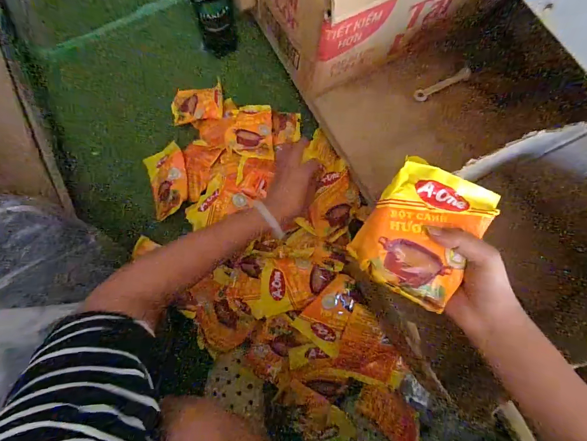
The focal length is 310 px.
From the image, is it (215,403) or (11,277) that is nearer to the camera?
(11,277)

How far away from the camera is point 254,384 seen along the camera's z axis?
0.53 metres

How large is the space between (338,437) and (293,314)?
0.762 feet

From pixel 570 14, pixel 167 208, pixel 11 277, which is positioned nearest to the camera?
pixel 570 14

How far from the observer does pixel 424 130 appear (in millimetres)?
611

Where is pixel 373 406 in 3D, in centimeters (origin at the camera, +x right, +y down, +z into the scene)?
(13.7, 32.0, 53.0)

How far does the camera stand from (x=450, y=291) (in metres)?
0.29

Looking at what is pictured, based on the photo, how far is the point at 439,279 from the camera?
288 mm

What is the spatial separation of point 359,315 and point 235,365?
0.789ft

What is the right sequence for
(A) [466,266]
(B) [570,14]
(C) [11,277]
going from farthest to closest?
(C) [11,277] → (A) [466,266] → (B) [570,14]

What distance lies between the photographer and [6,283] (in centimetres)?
41.2

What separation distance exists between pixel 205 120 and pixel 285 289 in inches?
16.31

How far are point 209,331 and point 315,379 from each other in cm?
21.3

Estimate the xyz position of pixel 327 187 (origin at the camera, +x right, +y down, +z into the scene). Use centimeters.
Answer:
(6.3, -6.1, 56.6)

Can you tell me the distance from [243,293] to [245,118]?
1.130 feet

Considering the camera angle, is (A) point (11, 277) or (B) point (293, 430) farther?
(B) point (293, 430)

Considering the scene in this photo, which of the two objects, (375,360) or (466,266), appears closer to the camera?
(466,266)

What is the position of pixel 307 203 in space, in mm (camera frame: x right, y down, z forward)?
(26, -31, 567)

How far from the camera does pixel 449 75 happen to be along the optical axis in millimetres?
555

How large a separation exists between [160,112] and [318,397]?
72.0cm

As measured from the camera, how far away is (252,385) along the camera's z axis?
1.749 feet

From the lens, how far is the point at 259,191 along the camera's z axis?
547 millimetres

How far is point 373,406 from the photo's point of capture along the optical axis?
53.0 cm
